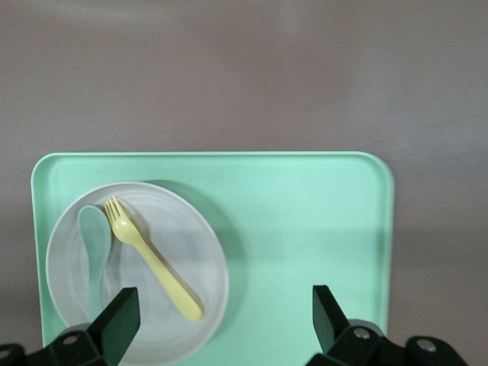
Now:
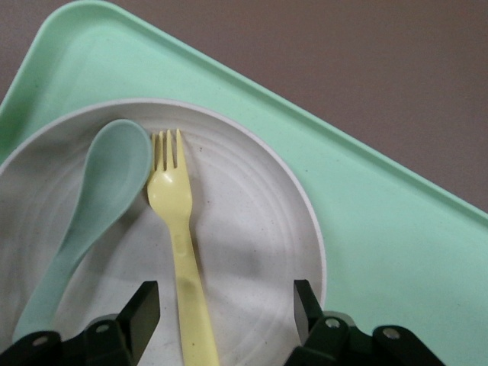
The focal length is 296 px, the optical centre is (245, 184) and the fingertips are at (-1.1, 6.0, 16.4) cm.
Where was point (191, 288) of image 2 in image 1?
[162, 273]
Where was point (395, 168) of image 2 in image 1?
[233, 153]
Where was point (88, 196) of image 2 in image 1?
[91, 251]
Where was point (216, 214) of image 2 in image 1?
[156, 227]
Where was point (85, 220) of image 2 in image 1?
[94, 264]
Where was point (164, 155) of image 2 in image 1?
[112, 213]
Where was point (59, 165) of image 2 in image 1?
[71, 241]
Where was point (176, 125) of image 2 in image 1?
[112, 194]
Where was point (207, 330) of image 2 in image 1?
[179, 290]
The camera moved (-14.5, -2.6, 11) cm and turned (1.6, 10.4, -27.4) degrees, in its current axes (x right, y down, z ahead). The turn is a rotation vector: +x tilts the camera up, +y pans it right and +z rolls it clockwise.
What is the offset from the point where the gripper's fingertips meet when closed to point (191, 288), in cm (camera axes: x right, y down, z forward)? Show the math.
Match in image 1: (162, 273)
Lens distortion: small
With the camera's turn undone = (162, 273) rotated by (-1.6, -10.4, 27.4) degrees = (64, 223)
Shift in x = 64 − 191 = -127 px
Pixels from centre = 64 − 245 = -181 px
Depth = (focal length × move right − pixels from centre × move ahead) ÷ shift = (296 × (-14.5) − (-181) × 11) ÷ (-127) = (-4292 − (-1991)) ÷ (-127) = -2301 ÷ (-127) = 18.1 cm
Right of the camera = (x − centre x) × depth ÷ focal length = (191 − 245) × 18.1 ÷ 296 = -3.3 cm
Down from the camera = (y − centre y) × depth ÷ focal length = (288 − 184) × 18.1 ÷ 296 = 6.4 cm
Offset = (right, down, depth) − fingertips = (-3.3, 6.4, 18.1) − (-1.1, 6.0, 16.4) = (-2.2, 0.4, 1.7) cm
Between the fingers? no
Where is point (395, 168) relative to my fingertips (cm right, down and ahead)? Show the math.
Match in image 1: (233, 153)
Lens distortion: small
With the camera's turn undone = (233, 153) rotated by (-1.6, -10.4, 27.4) degrees = (194, 146)
Shift in x = 194 − 395 = -201 px
Pixels from centre = 194 − 245 = -51 px
Depth = (focal length × move right − pixels from centre × move ahead) ÷ shift = (296 × (-14.5) − (-51) × 11) ÷ (-201) = (-4292 − (-561)) ÷ (-201) = -3731 ÷ (-201) = 18.6 cm
Right of the camera = (x − centre x) × depth ÷ focal length = (395 − 245) × 18.6 ÷ 296 = 9.4 cm
Down from the camera = (y − centre y) × depth ÷ focal length = (168 − 184) × 18.6 ÷ 296 = -1.0 cm
Offset = (right, down, depth) − fingertips = (9.4, -1.0, 18.6) − (-1.1, 6.0, 16.4) = (10.5, -7.0, 2.2) cm
Between the fingers? no
